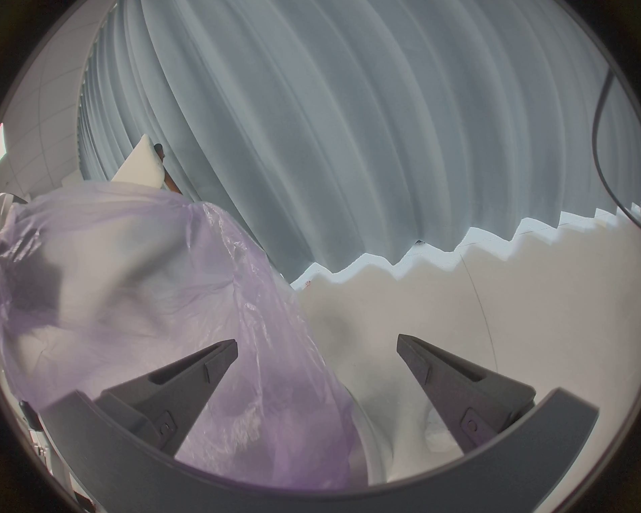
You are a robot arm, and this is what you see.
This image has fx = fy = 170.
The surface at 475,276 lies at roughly 13.9 in from the camera.
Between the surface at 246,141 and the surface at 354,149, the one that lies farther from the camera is the surface at 246,141.
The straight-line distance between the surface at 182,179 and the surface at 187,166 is 2.3 in.
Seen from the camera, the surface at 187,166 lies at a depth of 21.1 in.
